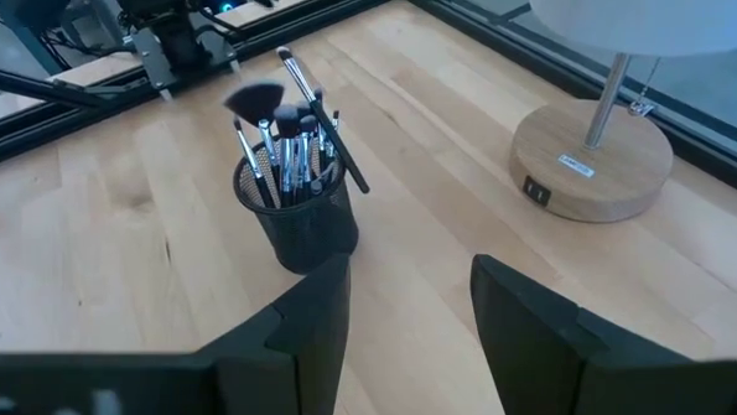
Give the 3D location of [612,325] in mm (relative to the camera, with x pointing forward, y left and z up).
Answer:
(68, -42, -20)

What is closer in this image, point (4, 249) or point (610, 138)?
point (610, 138)

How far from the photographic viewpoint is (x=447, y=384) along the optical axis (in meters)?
0.294

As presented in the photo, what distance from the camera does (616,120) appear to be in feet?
1.306

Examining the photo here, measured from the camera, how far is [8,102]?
0.631 m

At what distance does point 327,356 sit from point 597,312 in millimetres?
309

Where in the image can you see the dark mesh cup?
(301, 223)

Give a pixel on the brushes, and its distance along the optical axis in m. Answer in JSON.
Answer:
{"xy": [287, 138], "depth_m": 0.321}

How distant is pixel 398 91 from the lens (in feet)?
1.775

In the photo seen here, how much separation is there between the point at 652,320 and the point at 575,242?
0.277ft

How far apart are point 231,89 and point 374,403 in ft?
1.584

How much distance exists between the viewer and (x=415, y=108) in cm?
51.2

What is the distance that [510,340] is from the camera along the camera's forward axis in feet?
0.270

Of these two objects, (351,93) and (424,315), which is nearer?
(424,315)

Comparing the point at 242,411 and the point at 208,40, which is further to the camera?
the point at 208,40

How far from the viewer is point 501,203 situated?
0.395m

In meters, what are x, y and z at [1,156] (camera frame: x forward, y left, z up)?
(0.552, 0.493, 0.068)

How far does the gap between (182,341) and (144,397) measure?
1.162 ft

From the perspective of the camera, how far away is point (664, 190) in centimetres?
37.9
